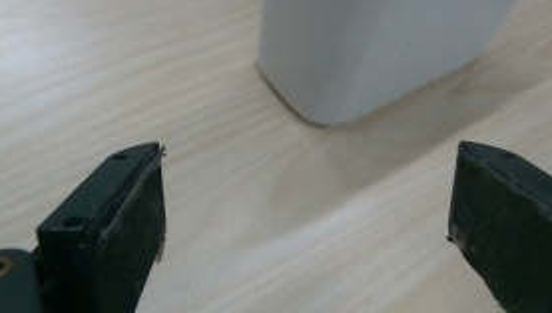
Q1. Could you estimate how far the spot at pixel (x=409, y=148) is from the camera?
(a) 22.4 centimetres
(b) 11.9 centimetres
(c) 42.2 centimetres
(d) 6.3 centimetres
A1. a

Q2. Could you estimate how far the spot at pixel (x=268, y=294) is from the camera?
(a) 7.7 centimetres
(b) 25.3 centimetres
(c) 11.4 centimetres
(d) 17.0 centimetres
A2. d

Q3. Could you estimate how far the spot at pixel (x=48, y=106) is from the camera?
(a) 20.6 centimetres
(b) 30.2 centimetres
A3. a

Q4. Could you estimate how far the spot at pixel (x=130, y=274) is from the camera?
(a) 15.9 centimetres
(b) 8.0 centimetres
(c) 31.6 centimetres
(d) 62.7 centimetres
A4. b

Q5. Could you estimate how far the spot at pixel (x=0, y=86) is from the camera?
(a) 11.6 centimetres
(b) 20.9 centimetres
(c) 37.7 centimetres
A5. b

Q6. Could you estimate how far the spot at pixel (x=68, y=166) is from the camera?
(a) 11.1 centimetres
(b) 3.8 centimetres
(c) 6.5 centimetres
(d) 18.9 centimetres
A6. d

